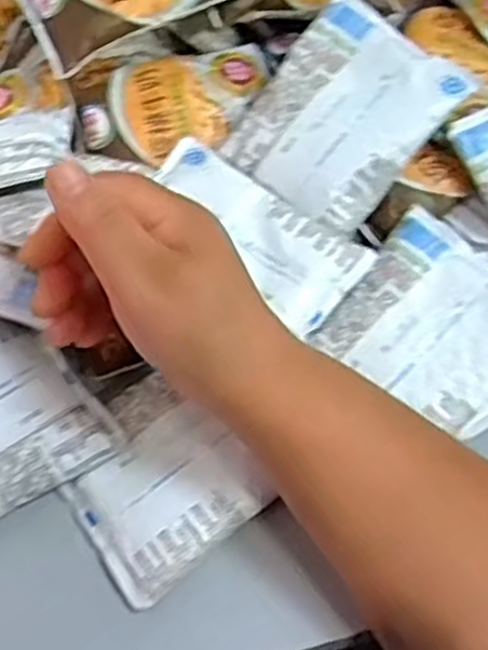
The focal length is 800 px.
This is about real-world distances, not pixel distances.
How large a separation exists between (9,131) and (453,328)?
0.263 m

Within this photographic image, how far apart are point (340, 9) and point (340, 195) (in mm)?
116

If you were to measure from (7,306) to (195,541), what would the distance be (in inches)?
5.75

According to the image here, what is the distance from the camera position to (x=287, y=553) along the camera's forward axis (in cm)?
39.5

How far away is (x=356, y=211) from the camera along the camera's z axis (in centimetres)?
46.0

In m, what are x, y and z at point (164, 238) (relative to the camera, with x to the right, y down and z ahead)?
(-0.032, -0.036, 0.324)

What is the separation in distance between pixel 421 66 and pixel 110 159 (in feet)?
0.611

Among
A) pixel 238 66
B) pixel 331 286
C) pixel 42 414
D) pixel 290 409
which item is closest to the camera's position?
pixel 290 409

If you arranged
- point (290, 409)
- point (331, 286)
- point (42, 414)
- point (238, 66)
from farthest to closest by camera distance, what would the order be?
1. point (238, 66)
2. point (331, 286)
3. point (42, 414)
4. point (290, 409)

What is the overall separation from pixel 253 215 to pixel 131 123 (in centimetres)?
9.8

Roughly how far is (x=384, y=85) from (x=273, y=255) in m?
0.121

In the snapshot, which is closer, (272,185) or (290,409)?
(290,409)

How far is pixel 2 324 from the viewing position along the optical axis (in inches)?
15.71

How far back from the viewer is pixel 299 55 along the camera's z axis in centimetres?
46.4

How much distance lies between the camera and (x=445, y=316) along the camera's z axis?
1.427 feet

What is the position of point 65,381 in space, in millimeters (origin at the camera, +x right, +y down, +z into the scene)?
(-92, 29, 411)

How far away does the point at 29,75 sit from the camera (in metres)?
0.501

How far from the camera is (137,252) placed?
12.25 inches

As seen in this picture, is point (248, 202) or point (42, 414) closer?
point (42, 414)

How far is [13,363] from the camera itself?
0.396 meters

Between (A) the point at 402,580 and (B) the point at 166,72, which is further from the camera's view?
(B) the point at 166,72

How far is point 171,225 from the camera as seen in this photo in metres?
0.329

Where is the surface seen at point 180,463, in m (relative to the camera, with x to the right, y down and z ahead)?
(-0.032, 0.068, 0.402)
